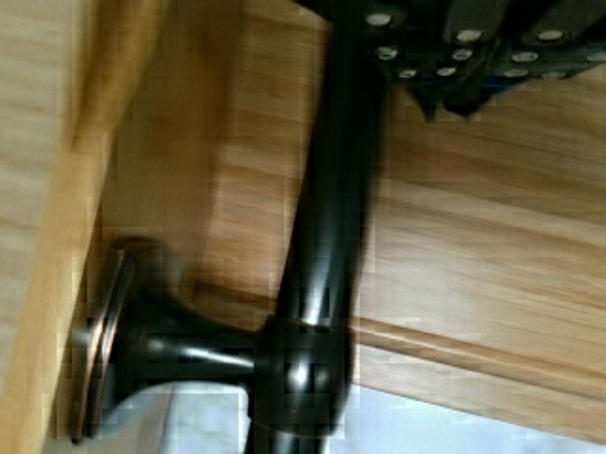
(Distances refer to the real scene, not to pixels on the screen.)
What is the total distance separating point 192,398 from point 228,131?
108mm

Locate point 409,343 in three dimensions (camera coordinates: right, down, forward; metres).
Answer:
(0.040, 0.043, 0.216)

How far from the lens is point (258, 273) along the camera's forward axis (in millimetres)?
224

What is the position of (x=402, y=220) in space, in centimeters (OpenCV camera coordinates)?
(3.7, -0.2, 21.7)

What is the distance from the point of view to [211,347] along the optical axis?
0.155 meters

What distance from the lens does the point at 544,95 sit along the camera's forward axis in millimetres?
213

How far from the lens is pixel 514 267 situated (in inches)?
8.35

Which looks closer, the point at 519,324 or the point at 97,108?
the point at 97,108

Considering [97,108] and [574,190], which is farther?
[574,190]

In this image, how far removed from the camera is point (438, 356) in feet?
0.703

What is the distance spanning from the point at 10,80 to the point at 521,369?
9.32 inches

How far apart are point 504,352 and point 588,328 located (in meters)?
0.031

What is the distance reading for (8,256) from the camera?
24.9 centimetres

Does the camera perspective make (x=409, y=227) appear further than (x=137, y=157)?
Yes

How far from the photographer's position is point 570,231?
0.210m

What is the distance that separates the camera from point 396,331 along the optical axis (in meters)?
0.217

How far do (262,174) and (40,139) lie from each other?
100mm

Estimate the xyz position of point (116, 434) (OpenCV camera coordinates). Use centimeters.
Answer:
(-5.4, 6.0, 17.2)

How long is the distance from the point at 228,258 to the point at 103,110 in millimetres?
98

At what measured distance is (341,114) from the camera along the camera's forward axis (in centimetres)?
15.8

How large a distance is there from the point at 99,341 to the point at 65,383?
0.012 m
